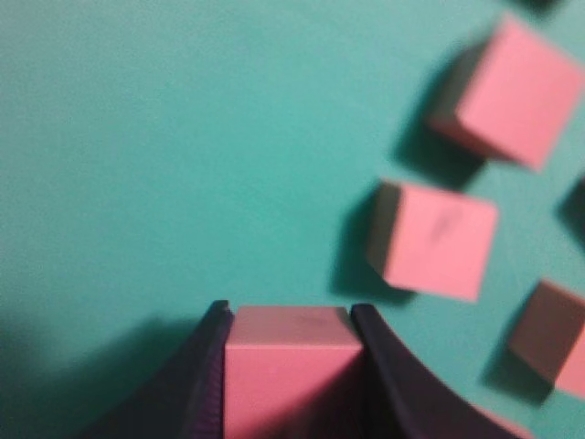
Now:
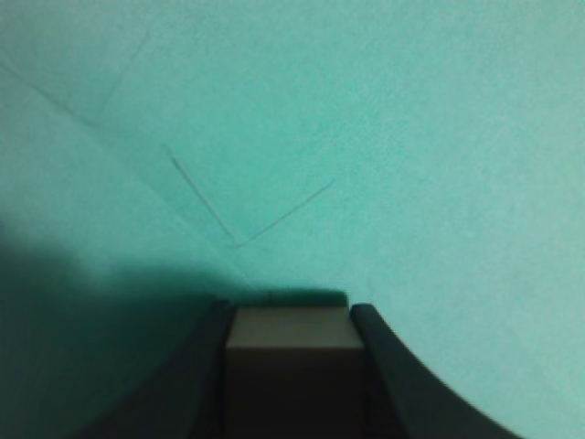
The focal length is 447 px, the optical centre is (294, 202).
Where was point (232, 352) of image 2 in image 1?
moved
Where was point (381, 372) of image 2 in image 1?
on the gripper
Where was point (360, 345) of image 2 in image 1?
on the gripper
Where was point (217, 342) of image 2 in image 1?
on the gripper
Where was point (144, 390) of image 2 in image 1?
on the gripper
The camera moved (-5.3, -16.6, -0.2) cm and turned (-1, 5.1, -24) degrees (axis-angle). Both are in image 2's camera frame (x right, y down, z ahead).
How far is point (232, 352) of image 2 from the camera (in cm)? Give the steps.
Same point in image 1: it moved, so can't triangulate
Depth by eye ~ 9.3 cm
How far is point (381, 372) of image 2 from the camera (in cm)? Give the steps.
Same point in image 1: it moves with the camera, so can't triangulate
Depth by eye ~ 8.0 cm
